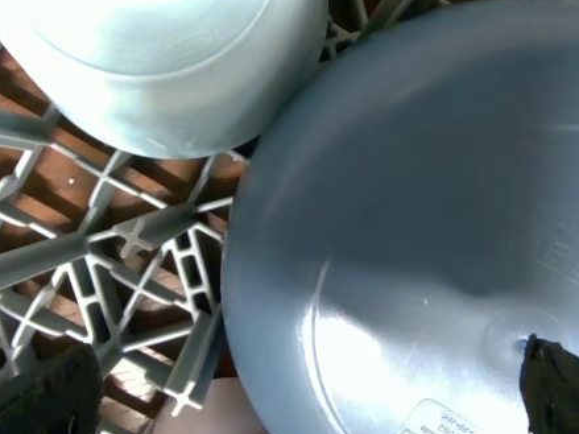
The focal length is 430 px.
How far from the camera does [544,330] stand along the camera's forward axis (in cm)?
10.8

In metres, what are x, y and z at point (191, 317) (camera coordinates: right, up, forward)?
(-0.048, -0.049, 0.210)

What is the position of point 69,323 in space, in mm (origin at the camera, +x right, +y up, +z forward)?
(-105, -51, 206)

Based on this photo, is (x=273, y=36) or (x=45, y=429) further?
(x=273, y=36)

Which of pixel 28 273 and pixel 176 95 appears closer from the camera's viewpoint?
pixel 176 95

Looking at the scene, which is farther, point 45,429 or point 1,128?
point 1,128

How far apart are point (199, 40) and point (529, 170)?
0.095m

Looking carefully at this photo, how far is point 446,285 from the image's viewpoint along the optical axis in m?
0.112

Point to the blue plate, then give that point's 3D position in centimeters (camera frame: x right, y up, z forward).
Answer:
(478, 213), at (4.9, 0.1, 10.9)

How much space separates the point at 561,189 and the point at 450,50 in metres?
0.045

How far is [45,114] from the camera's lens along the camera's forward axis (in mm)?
198

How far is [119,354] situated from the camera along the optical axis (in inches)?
8.09

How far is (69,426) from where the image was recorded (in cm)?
8.5

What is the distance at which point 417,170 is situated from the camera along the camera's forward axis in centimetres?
11.2

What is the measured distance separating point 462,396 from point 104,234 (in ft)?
0.537

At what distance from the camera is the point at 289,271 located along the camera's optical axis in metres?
0.126

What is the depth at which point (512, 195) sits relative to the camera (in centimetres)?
10.7

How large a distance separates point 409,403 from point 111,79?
0.402 feet
